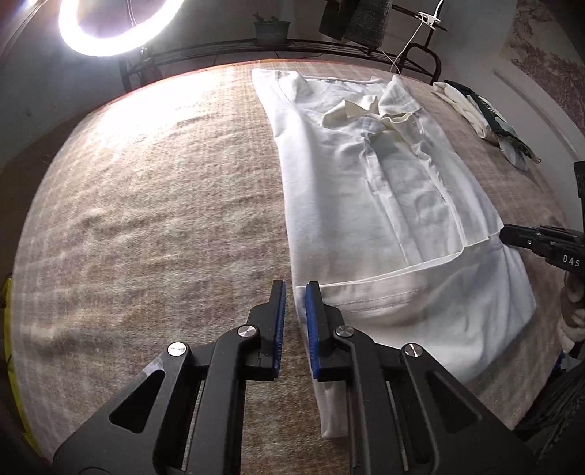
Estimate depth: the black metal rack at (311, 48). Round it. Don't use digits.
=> thirty inches
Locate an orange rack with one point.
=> not in this picture
